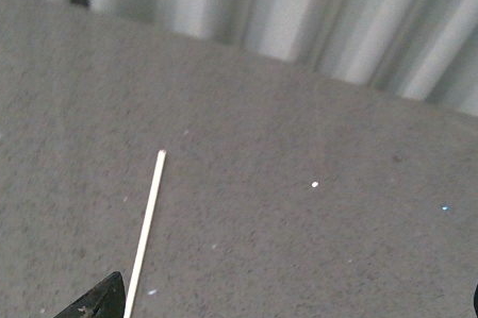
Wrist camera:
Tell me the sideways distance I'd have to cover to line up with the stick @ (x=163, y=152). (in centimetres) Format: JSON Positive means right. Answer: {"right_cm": -11}
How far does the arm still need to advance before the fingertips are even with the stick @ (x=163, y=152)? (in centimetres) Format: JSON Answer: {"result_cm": 32}
